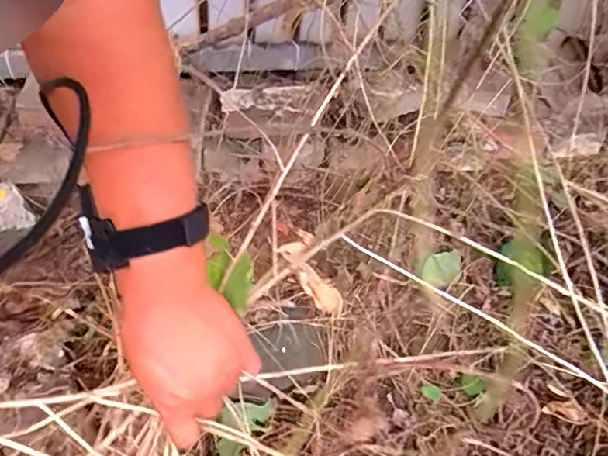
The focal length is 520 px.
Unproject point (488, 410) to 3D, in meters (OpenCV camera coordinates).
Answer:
(0.289, 0.286, 0.833)

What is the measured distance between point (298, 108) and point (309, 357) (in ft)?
1.53

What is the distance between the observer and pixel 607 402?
0.81m

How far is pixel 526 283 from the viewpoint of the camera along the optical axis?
93.0cm

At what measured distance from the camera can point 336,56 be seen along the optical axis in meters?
1.14

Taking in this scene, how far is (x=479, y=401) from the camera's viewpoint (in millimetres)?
838

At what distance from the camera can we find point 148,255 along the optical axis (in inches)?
13.17

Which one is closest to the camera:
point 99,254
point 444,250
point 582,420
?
point 99,254

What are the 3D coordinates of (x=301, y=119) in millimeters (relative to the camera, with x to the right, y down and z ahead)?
(-6, -210, 1006)

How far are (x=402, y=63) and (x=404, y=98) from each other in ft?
0.24

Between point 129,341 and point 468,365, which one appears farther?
point 468,365

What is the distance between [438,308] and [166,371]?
654mm

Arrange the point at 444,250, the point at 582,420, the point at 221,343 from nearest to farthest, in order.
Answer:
the point at 221,343, the point at 582,420, the point at 444,250

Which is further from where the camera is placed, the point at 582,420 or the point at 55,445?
the point at 582,420

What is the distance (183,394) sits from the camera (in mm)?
374

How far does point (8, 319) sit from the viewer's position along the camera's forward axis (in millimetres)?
805

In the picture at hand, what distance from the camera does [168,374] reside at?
370mm

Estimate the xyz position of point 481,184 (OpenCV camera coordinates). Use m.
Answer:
(0.353, -0.088, 1.062)

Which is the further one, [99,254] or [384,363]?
[384,363]

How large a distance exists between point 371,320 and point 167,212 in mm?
640

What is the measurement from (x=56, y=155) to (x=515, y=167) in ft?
2.88

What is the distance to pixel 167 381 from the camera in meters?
0.37

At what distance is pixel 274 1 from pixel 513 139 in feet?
1.78
